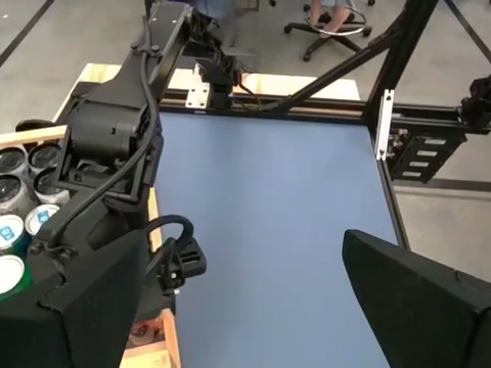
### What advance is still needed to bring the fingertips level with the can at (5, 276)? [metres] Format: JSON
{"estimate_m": 0.269}

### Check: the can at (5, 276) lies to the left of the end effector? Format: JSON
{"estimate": true}

